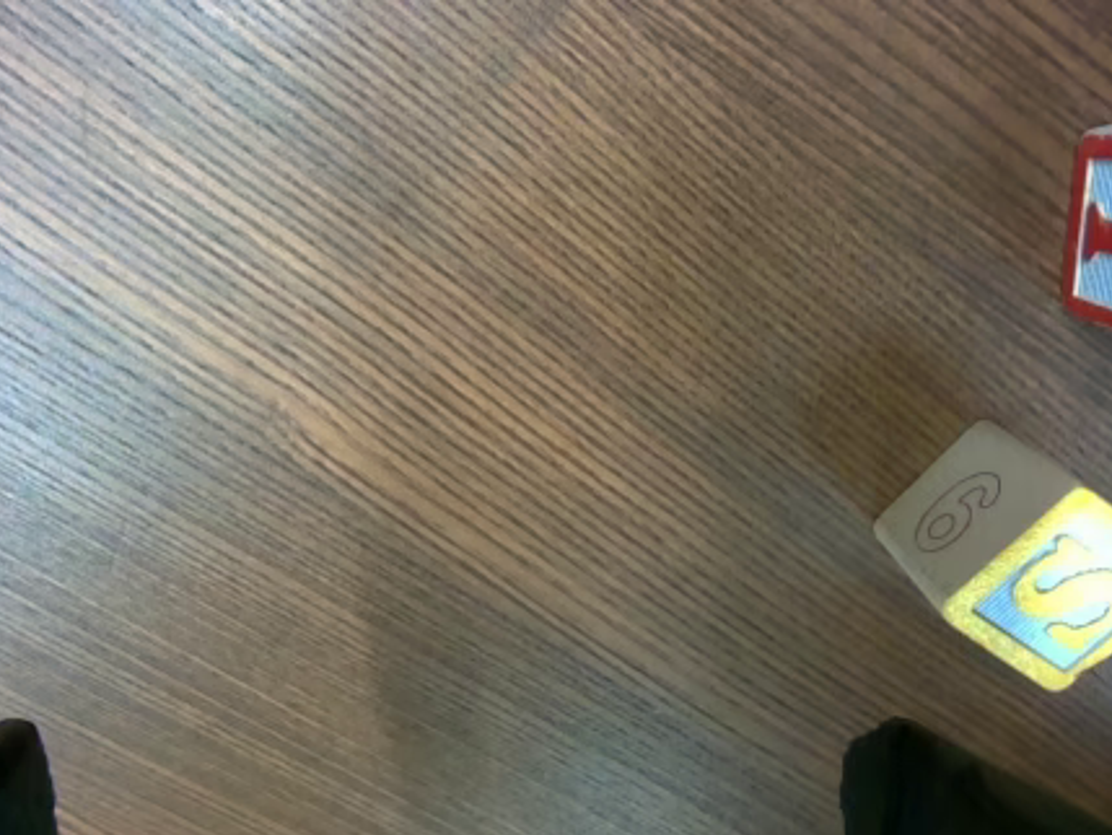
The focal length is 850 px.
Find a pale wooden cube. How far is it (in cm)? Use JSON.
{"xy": [1035, 566], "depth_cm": 13.4}
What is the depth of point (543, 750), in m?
0.196
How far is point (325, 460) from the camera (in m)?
0.170
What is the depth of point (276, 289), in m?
0.157
